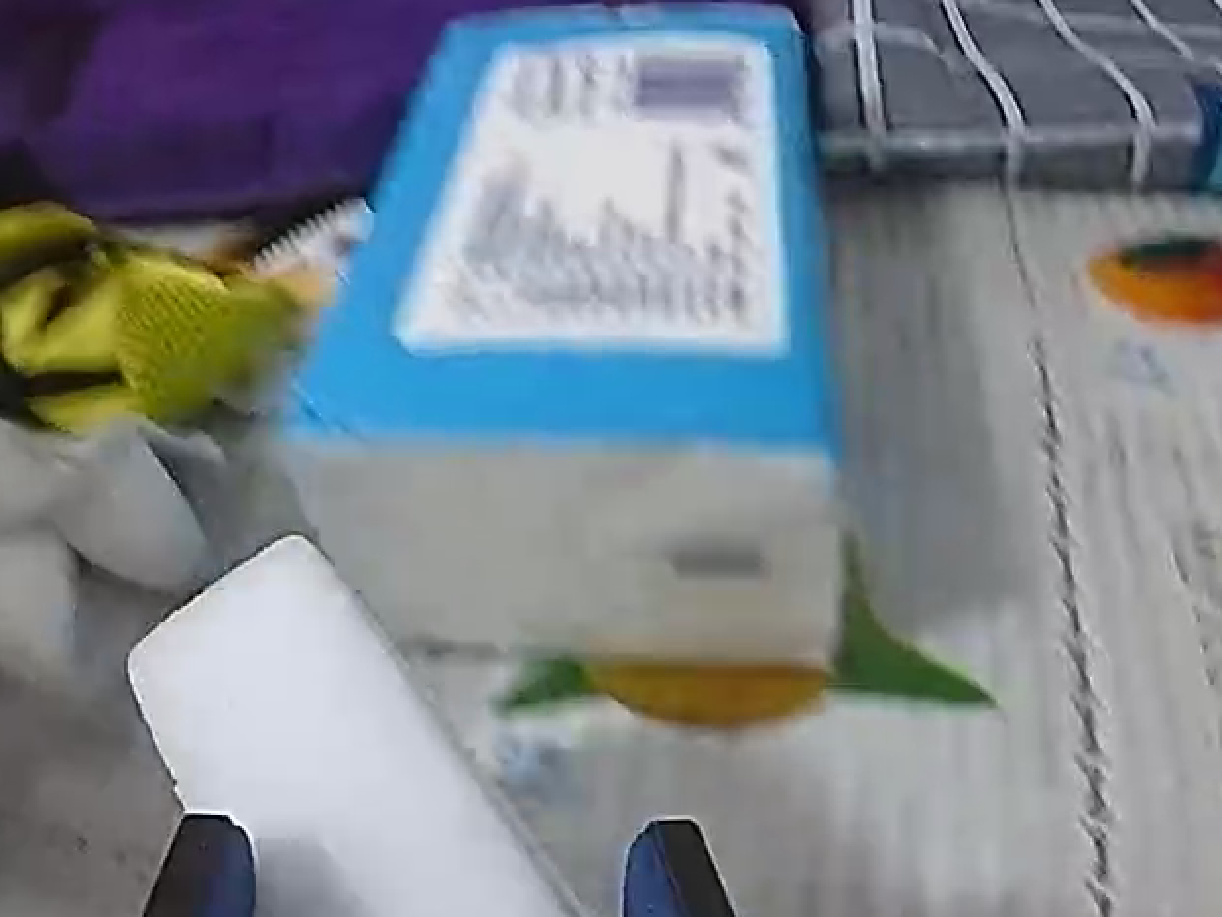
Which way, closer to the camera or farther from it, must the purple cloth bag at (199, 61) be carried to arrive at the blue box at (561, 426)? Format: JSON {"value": "closer"}
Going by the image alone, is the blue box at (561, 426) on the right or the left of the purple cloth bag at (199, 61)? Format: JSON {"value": "right"}
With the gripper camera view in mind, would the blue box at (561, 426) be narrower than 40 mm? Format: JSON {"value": false}
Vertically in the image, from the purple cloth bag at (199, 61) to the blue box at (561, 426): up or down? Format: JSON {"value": "down"}
